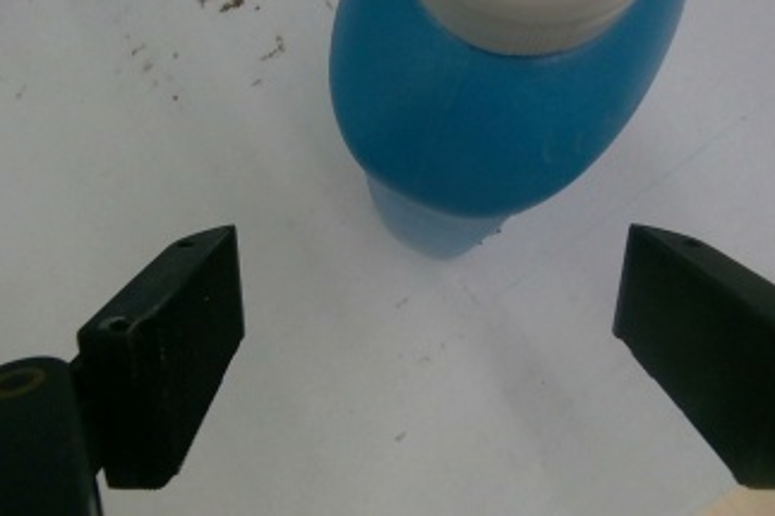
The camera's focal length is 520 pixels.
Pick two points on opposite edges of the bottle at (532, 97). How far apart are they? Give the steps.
Actual span ≈ 4.8 cm
Edge pixels: (332, 97), (641, 97)
Apparent span = 641 - 332 = 309 px
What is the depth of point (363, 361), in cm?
23.6
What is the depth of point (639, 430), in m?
0.224
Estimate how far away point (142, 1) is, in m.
0.259
